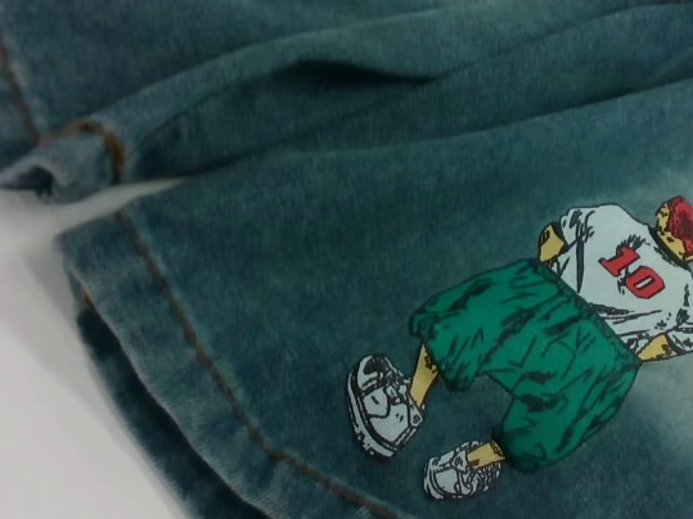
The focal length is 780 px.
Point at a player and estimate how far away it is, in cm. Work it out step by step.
Pixel: (561, 326)
Endpoints: (492, 270), (594, 432)
Size in pixels = √((594 - 492)² + (432 - 270)²) = 191 px
Physical size ≈ 5.7 cm
Distance from the camera = focal length × physical size / size in pixels = 780 × 5.7 / 191 = 23.3 cm
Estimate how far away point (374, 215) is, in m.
0.218
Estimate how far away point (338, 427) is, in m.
0.200
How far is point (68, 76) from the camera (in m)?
0.197
